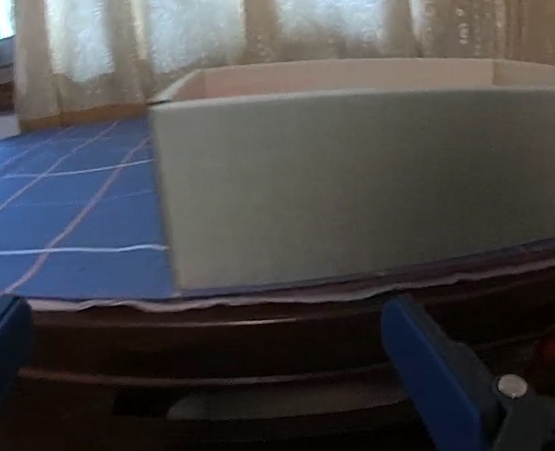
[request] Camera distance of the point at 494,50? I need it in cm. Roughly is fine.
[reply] ~73 cm
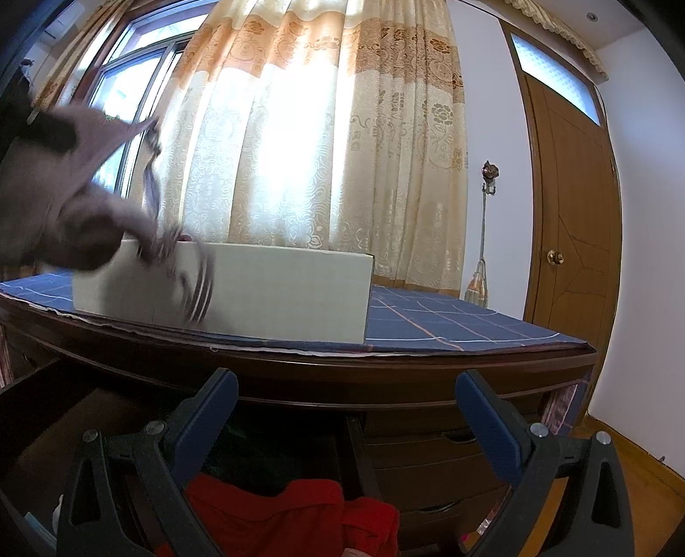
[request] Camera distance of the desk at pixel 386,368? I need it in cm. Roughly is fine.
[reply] ~22 cm
